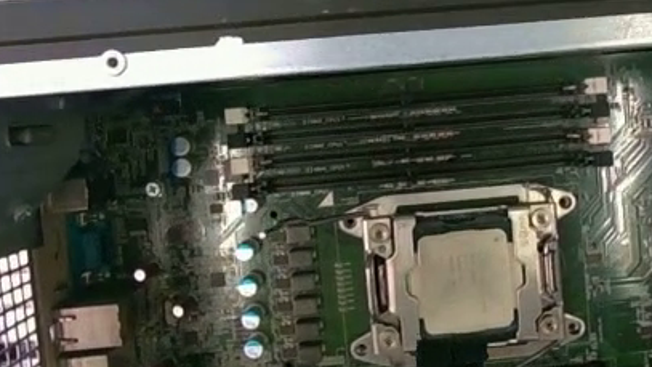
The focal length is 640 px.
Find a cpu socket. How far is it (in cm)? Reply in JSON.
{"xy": [460, 260], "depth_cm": 26.8}
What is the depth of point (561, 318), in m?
0.275
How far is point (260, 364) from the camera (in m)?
0.274
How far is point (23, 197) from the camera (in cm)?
19.8
